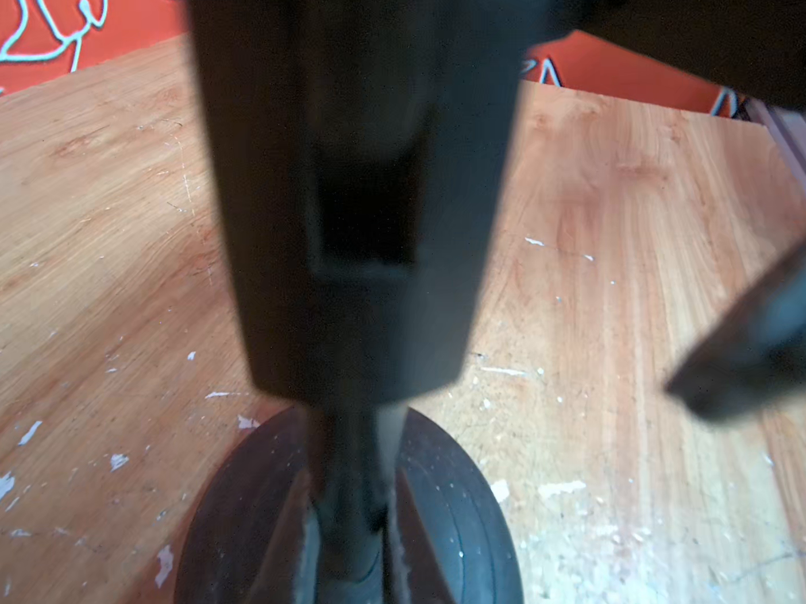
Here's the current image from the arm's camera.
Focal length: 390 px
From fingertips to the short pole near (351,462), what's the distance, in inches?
1.6 in.
